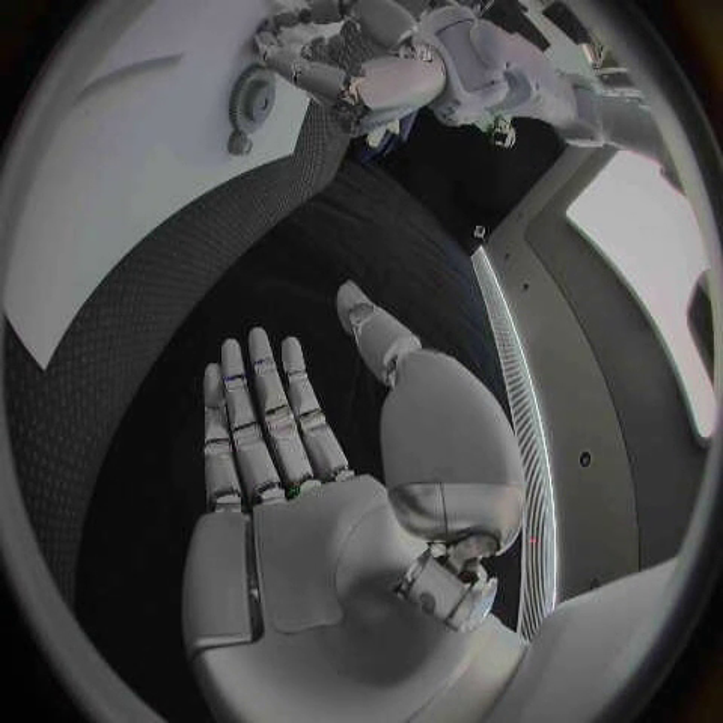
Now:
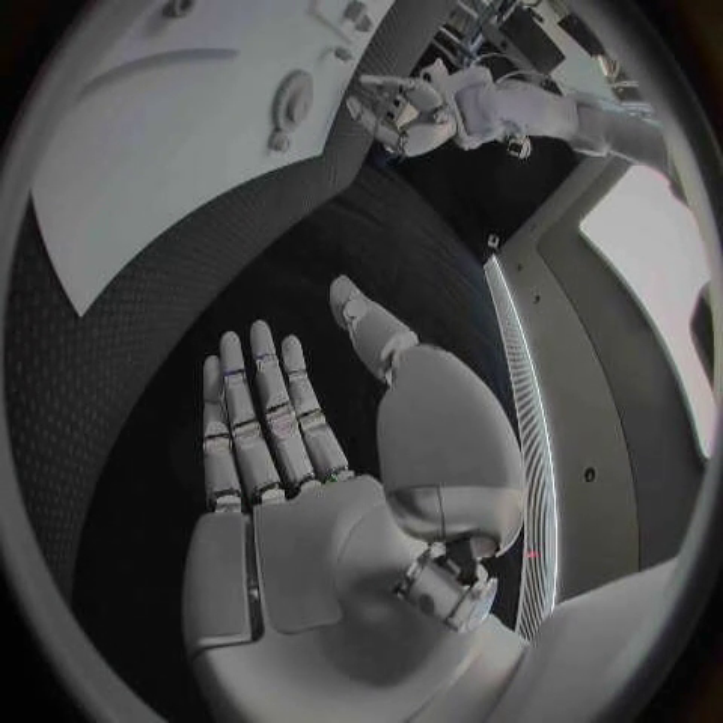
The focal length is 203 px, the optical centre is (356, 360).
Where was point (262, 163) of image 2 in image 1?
[226, 168]
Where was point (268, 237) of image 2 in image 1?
[242, 245]
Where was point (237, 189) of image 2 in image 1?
[198, 199]
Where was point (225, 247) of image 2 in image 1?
[192, 263]
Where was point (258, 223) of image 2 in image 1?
[228, 232]
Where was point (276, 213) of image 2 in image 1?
[248, 219]
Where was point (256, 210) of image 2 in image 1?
[224, 218]
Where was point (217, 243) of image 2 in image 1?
[182, 260]
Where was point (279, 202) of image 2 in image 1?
[251, 207]
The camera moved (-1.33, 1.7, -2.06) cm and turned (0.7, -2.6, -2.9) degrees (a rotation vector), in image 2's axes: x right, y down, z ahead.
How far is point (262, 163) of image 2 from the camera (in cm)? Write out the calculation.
Match in image 1: (226, 168)
Lens distortion: too large to triangulate
Estimated depth ~ 18.2 cm
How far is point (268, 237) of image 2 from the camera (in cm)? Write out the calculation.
Match in image 1: (242, 245)
Lens distortion: too large to triangulate
Estimated depth ~ 32.0 cm
